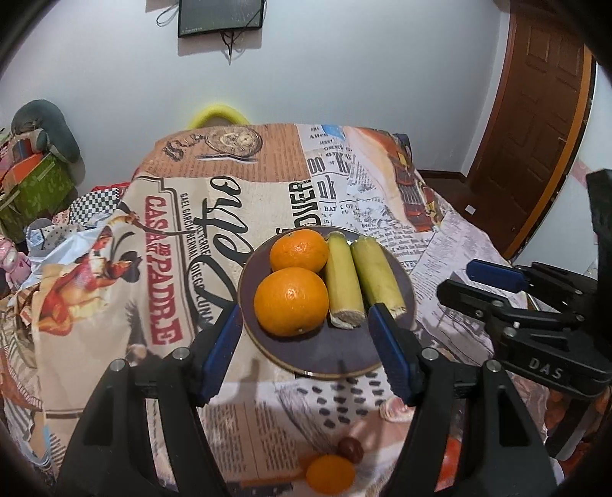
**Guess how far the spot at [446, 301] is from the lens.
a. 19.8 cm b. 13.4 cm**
b. 13.4 cm

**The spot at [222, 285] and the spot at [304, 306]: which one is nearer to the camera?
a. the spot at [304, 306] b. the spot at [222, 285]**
a. the spot at [304, 306]

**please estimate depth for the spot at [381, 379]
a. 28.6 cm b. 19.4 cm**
b. 19.4 cm

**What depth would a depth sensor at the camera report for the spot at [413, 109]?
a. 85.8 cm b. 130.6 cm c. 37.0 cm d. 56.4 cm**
b. 130.6 cm

